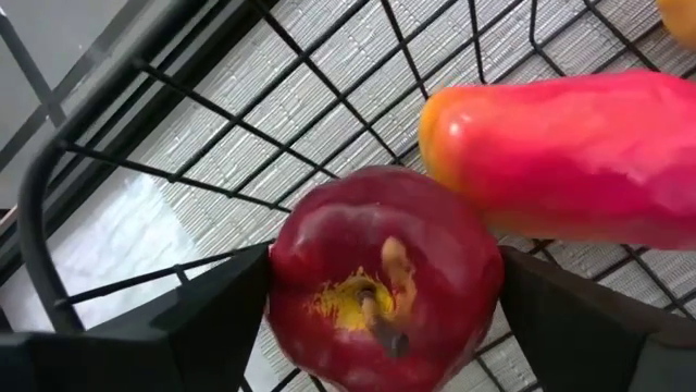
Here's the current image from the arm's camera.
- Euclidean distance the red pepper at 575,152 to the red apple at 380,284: 2.9 inches
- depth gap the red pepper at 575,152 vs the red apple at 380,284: 0.9 inches
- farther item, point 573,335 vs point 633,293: Point 633,293
